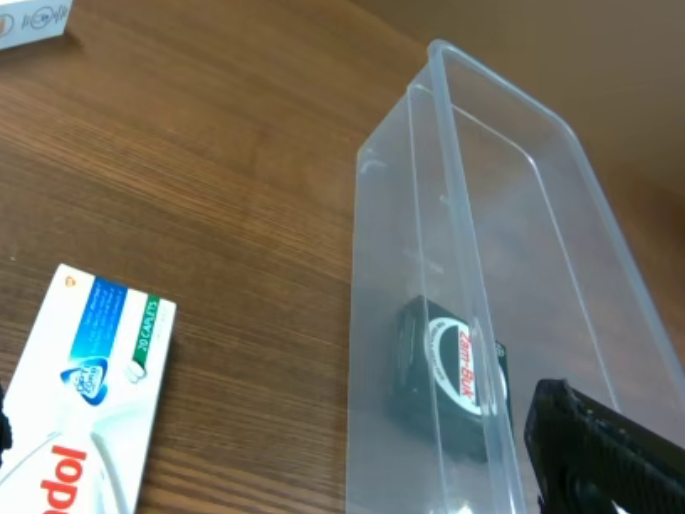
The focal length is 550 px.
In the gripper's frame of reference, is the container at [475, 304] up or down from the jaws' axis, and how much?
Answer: 52 millimeters down
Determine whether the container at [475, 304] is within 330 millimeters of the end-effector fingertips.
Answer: Yes
